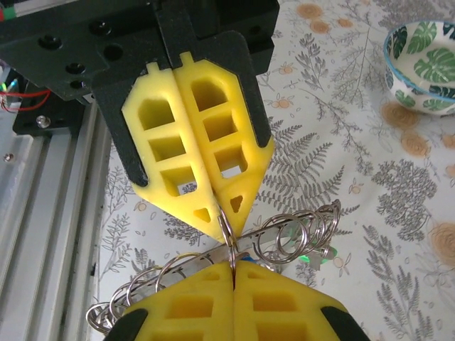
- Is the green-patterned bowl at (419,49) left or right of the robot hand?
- Right
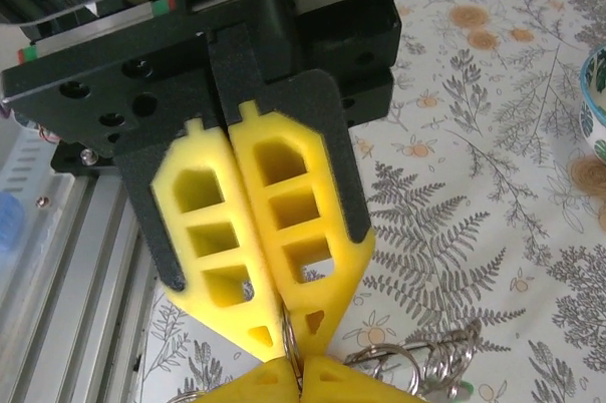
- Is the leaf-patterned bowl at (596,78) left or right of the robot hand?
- Right
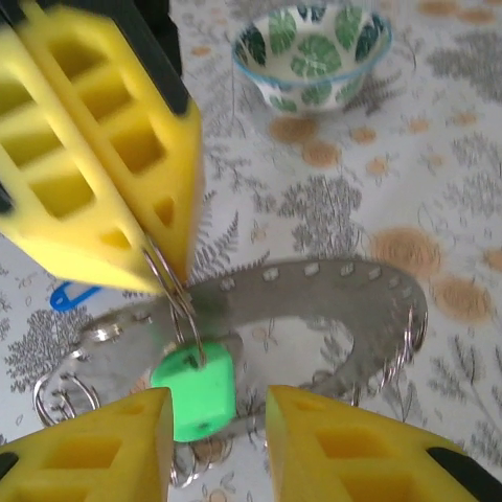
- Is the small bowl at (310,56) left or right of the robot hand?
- Right
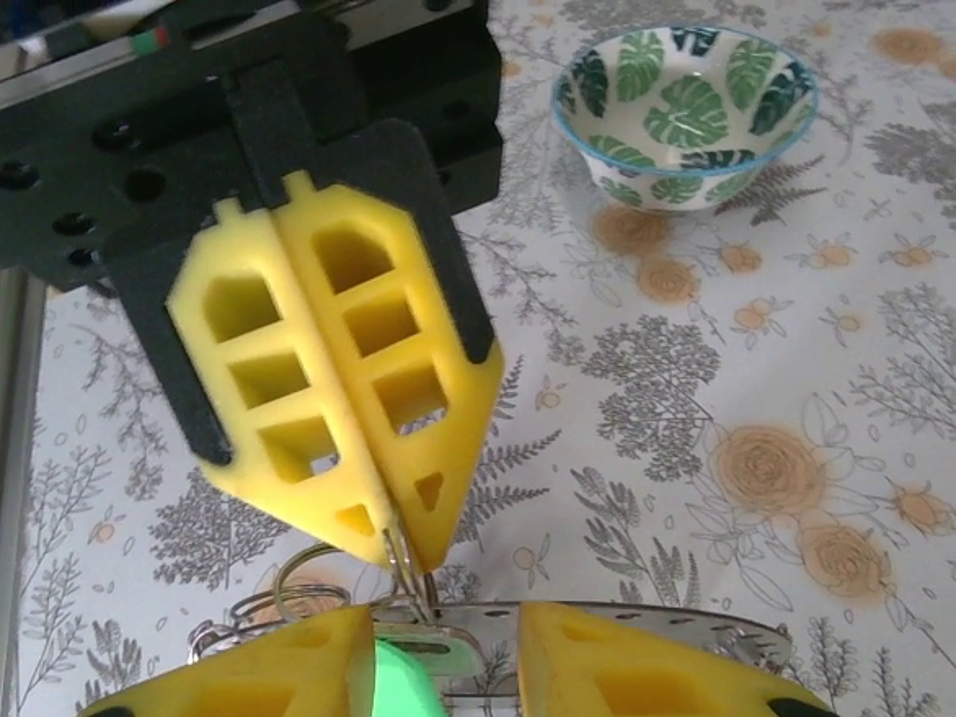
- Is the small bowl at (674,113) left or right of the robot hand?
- Right
